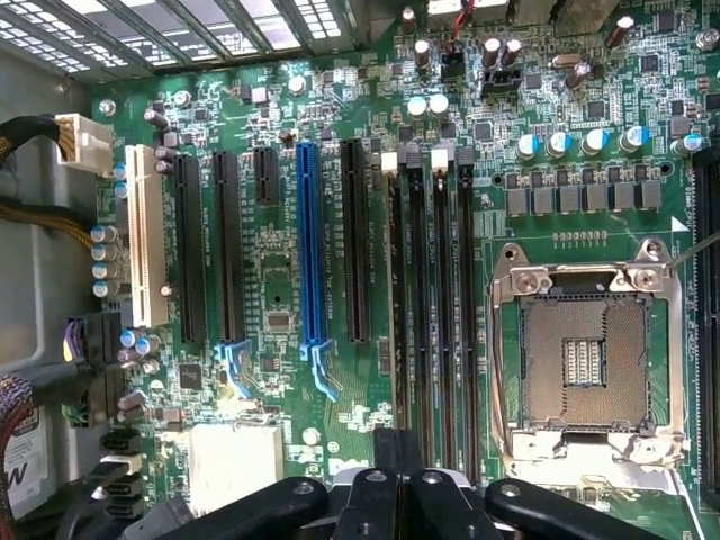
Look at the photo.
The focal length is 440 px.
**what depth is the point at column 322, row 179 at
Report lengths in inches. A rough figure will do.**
8 in

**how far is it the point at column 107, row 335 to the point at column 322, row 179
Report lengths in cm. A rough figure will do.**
13 cm

